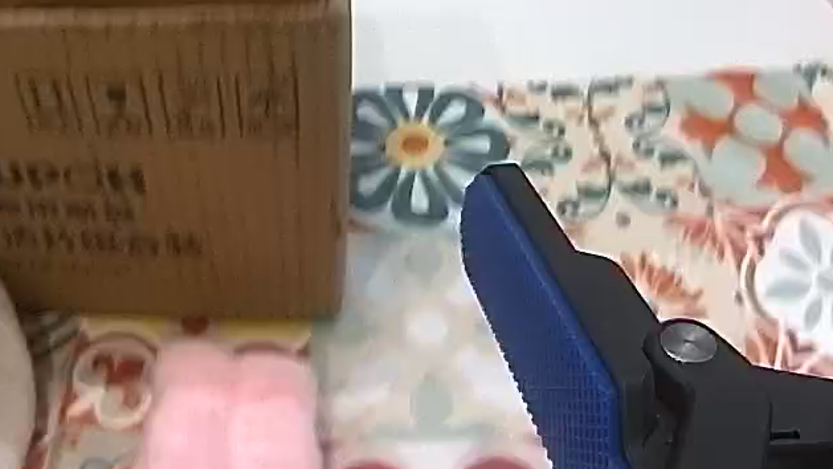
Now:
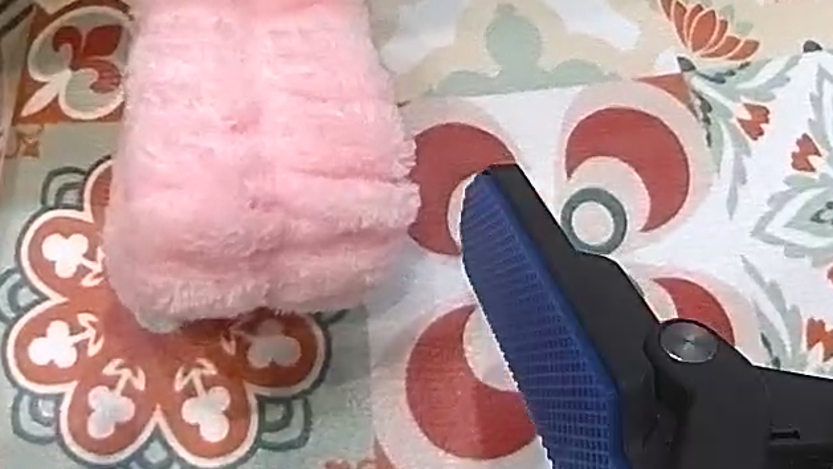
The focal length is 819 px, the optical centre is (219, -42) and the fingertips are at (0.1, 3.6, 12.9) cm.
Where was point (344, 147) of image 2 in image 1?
out of view
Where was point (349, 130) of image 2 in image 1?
out of view
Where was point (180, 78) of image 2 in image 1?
[183, 447]
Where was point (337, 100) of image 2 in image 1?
out of view
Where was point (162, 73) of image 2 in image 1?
[171, 440]
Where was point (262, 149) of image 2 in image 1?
out of view
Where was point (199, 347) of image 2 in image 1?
out of view
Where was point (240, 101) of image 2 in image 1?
[219, 467]
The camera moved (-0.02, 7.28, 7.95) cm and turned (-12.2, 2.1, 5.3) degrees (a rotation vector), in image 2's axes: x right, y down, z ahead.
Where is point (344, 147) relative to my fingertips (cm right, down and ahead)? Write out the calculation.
Same point in image 1: out of view, so can't triangulate
Depth by eye ≈ 14.2 cm
Right of the camera = (x - centre x) × depth / focal length = (344 - 219) × 14.2 / 819 = 2.2 cm
Down from the camera = (y - centre y) × depth / focal length = (147 - (-42)) × 14.2 / 819 = 3.3 cm
Offset = (right, down, depth) - fingertips = (2.2, 3.3, 14.2) - (0.1, 3.6, 12.9) = (2.1, -0.3, 1.3) cm
Is that point where the fingertips would close? maybe
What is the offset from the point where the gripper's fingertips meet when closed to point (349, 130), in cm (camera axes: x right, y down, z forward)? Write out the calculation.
Same point in image 1: out of view, so can't triangulate
Depth by eye ≈ 14.4 cm
Right of the camera = (x - centre x) × depth / focal length = (349 - 219) × 14.4 / 819 = 2.3 cm
Down from the camera = (y - centre y) × depth / focal length = (130 - (-42)) × 14.4 / 819 = 3.0 cm
Offset = (right, down, depth) - fingertips = (2.3, 3.0, 14.4) - (0.1, 3.6, 12.9) = (2.2, -0.6, 1.5) cm
Is that point where the fingertips would close? no
